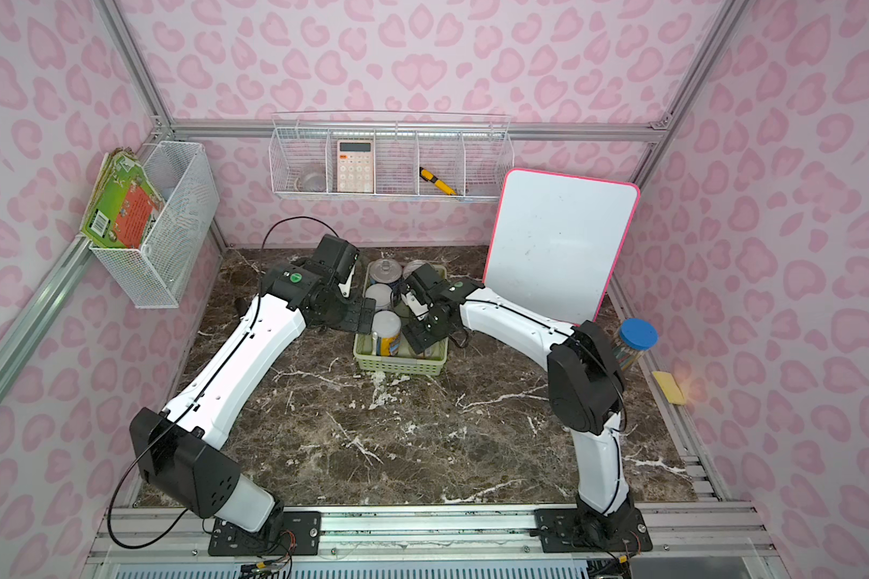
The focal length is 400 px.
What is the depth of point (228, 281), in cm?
115.3
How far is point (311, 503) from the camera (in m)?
0.790
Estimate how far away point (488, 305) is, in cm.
64.2
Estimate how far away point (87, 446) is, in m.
0.740
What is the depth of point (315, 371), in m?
0.965
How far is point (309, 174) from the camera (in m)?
0.964
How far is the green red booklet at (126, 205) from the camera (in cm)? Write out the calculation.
True size: about 17.5 cm
Edges: (111, 248), (140, 162)
Size in pixels = sqrt((140 - 111)^2 + (248 - 162)^2) = 91 px
Depth = focal length * true size / size in pixels = 400 * 17.5 / 91 = 76.9 cm
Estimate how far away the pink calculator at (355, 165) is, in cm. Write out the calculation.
True size: about 12.7 cm
Edges: (355, 138), (355, 192)
Size in pixels = 192 - 138 = 54 px
Depth = focal length * true size / size in pixels = 400 * 12.7 / 54 = 94.1 cm
